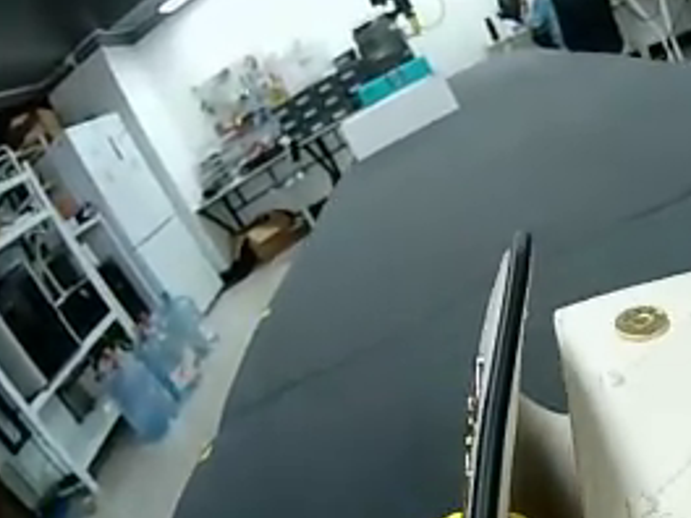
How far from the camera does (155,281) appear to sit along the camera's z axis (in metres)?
4.429

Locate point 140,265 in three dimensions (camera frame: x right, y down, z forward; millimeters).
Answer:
(-1703, 15, 4351)

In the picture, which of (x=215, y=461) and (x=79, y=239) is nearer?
(x=215, y=461)

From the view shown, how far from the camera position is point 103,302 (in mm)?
3928

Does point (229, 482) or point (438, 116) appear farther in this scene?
point (438, 116)

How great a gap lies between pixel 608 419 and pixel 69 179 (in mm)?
4787

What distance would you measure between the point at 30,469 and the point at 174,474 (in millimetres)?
1151

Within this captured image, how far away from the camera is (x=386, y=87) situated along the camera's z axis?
7.422 ft

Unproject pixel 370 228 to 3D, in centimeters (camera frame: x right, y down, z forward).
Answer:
(3.5, -4.4, 80.9)

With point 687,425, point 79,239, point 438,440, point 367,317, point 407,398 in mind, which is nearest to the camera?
point 687,425

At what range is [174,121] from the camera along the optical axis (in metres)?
5.525

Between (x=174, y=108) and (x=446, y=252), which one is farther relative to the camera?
(x=174, y=108)

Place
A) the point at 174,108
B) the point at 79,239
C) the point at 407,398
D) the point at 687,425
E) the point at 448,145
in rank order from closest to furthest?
the point at 687,425
the point at 407,398
the point at 448,145
the point at 79,239
the point at 174,108

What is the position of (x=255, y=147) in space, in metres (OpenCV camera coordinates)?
(-0.924, -1.101, 5.414)

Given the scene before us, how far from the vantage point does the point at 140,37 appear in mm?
5367

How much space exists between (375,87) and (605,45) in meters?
2.866

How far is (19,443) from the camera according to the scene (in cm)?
266.9

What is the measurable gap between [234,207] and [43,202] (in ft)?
6.993

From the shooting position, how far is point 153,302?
4290 millimetres

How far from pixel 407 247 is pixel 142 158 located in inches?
197.05

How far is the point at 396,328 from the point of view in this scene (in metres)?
0.466

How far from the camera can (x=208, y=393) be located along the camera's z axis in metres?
3.161

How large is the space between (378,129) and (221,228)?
13.895 feet
